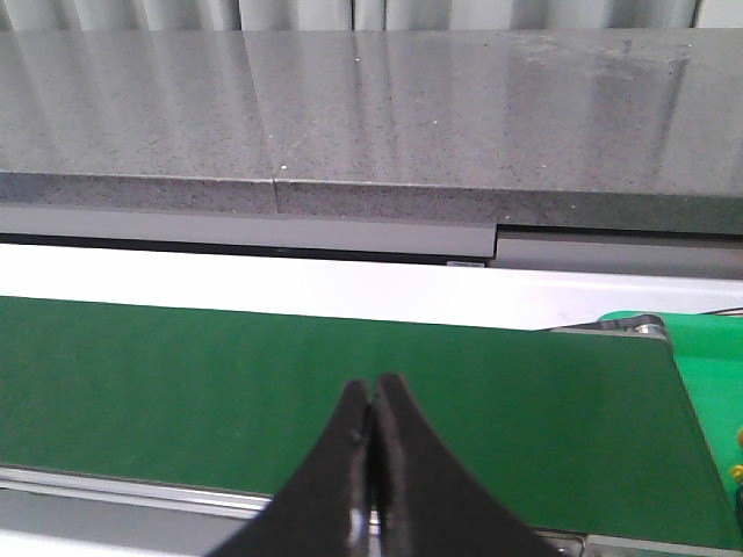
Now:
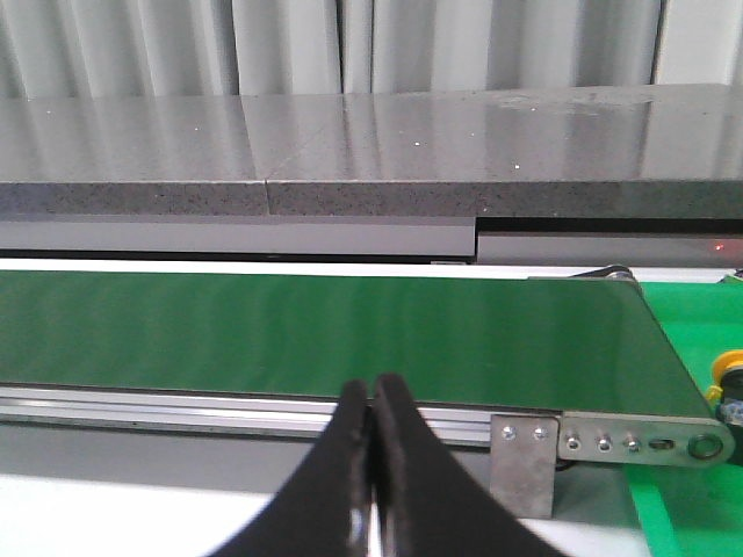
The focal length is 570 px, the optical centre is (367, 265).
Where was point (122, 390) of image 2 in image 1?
[134, 479]
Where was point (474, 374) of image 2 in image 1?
[495, 474]
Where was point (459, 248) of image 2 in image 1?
[477, 249]
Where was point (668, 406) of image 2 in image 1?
[694, 531]
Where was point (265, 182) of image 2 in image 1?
[273, 181]
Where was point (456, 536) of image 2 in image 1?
on the gripper
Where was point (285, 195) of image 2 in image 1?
[294, 194]
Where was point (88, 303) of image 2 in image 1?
[94, 349]
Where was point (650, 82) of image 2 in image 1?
[692, 24]
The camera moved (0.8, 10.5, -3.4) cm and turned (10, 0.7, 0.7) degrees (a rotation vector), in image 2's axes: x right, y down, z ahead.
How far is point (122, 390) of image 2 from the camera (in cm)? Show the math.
Same point in image 1: (134, 479)
Lens distortion: small
Corrected for the turn = (134, 479) rotated by (-10, -0.7, -0.7) degrees = (108, 607)
Disparity in y = 607 − 390 = 217 px
Pixels from centre = 607 − 265 = 342 px
Depth = (focal length × move down − pixels from centre × move ahead) / disparity = (570 × 10.5 − 342 × (-3.4)) / 217 = (5985 − (-1162.8)) / 217 = 7147.8 / 217 = 32.9 cm
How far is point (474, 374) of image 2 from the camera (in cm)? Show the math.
Same point in image 1: (495, 474)
Lens distortion: small
Corrected for the turn = (495, 474) rotated by (-10, -0.7, -0.7) degrees = (502, 593)
Disparity in y = 593 − 374 = 219 px
Pixels from centre = 593 − 265 = 328 px
Depth = (focal length × move down − pixels from centre × move ahead) / disparity = (570 × 10.5 − 328 × (-3.4)) / 219 = (5985 − (-1115.2)) / 219 = 7100.2 / 219 = 32.4 cm
